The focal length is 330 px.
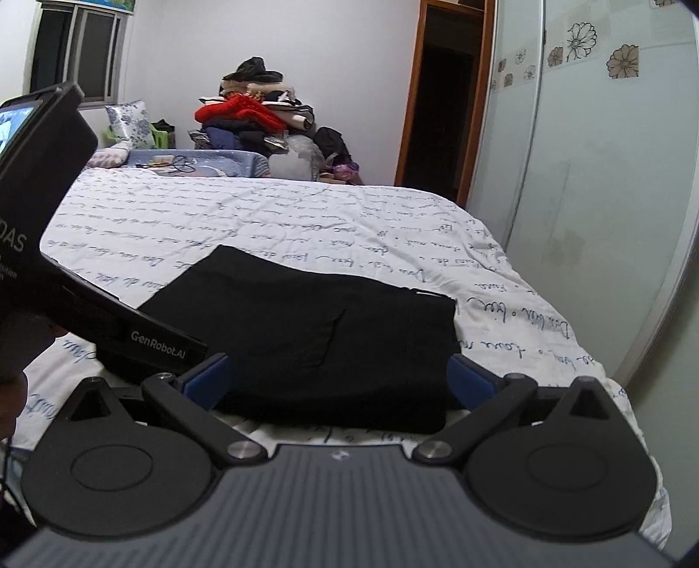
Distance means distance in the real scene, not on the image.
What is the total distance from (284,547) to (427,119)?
3.29 metres

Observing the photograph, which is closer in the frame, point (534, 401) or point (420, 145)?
point (534, 401)

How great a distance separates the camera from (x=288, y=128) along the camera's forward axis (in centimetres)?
248.9

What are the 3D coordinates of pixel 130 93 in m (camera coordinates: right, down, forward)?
(-2.152, -1.897, 2.355)

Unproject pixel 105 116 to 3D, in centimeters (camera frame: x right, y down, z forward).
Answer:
(-221.1, -153.2, 212.2)

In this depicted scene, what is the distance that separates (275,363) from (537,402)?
0.20 meters

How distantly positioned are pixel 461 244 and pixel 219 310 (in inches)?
15.84

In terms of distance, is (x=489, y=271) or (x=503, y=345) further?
(x=489, y=271)

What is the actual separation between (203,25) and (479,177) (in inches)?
119.83

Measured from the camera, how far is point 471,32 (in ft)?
7.43

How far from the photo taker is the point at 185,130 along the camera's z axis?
278.0 cm

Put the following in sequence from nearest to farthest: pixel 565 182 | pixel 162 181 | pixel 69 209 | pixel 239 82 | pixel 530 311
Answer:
pixel 530 311 < pixel 69 209 < pixel 565 182 < pixel 162 181 < pixel 239 82

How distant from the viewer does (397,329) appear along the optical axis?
0.29 m

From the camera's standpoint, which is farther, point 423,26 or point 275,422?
point 423,26

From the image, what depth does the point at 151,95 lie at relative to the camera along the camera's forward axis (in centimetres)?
258.1

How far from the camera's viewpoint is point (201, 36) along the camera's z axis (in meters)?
2.36

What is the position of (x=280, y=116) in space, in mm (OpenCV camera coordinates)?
(-511, -1335, 2362)

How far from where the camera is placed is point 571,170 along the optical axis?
0.66 m

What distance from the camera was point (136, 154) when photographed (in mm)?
1463

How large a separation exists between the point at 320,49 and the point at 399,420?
10.362 ft

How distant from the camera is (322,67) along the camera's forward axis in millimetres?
2516

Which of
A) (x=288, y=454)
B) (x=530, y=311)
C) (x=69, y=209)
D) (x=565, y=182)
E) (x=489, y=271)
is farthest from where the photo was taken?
(x=565, y=182)

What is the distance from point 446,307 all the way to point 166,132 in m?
3.23
